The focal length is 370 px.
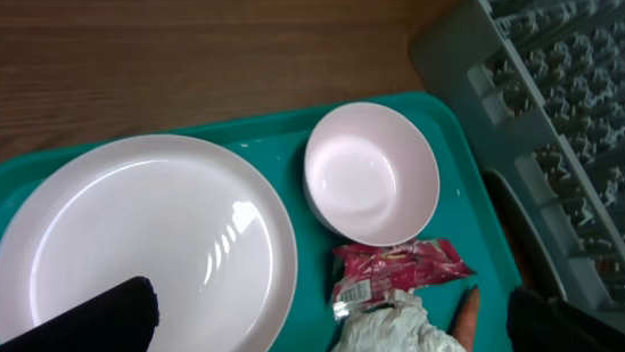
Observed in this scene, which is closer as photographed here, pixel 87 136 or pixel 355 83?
pixel 87 136

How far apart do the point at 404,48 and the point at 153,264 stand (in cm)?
32.9

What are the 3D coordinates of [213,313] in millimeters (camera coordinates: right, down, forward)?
(-71, 100, 274)

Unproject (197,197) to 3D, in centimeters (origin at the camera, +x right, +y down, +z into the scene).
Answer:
(-8.8, 1.6, 29.0)

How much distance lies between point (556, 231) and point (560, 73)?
0.730 feet

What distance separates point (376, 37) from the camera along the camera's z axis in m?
0.397

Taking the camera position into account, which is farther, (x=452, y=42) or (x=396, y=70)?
(x=396, y=70)

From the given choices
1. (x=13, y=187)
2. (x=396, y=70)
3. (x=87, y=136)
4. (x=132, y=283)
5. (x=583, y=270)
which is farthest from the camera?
(x=396, y=70)

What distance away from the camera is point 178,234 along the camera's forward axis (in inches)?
11.07

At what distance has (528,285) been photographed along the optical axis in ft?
1.221

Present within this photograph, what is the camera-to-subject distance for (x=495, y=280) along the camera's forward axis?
0.359m

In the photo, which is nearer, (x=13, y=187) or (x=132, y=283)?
(x=132, y=283)

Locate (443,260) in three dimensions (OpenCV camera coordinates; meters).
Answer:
(0.115, 0.074, 0.318)

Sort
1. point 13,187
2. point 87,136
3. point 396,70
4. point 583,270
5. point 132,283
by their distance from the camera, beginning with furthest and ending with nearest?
point 396,70
point 583,270
point 87,136
point 13,187
point 132,283

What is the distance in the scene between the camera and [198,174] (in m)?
0.292

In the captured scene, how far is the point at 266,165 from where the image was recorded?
320 millimetres

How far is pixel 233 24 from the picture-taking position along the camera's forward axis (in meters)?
0.348

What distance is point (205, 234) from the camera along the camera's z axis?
0.940ft

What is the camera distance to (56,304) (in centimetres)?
24.7

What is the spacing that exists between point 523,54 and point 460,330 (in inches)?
13.02

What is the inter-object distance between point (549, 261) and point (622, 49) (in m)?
0.372

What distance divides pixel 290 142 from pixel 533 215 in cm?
24.1

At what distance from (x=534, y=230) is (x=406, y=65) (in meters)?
0.215
